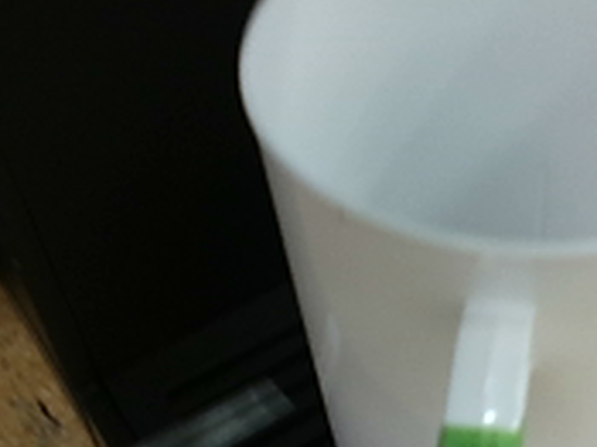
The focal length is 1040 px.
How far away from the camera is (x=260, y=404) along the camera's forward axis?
197 mm

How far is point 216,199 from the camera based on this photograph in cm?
19.4

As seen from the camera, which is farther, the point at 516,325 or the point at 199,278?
the point at 199,278

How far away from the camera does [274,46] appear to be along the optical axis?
5.57 inches

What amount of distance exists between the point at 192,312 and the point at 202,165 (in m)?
0.034

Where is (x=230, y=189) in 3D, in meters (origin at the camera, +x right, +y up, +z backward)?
(-0.012, 0.006, -0.194)

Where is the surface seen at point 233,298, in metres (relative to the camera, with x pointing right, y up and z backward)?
(-0.013, -0.015, -0.211)

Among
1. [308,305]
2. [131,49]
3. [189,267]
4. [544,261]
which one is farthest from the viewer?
[189,267]

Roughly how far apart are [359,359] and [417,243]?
3.1 centimetres

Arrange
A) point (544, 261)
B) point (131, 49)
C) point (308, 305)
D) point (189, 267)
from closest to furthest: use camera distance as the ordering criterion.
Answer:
1. point (544, 261)
2. point (308, 305)
3. point (131, 49)
4. point (189, 267)

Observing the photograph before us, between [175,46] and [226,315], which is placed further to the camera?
[226,315]

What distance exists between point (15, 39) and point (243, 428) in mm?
80

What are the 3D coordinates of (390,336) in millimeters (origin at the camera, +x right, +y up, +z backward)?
(11, -14, -124)

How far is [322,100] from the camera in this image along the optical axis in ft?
0.513

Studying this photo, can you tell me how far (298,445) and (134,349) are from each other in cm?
3.9

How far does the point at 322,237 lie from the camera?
0.120 metres

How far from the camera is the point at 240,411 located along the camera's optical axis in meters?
0.196

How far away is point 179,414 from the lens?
19.8 cm

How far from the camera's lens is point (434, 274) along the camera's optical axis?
110 mm

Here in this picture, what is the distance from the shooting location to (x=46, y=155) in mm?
170

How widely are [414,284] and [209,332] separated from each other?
102 mm

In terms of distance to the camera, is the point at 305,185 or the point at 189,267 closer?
the point at 305,185
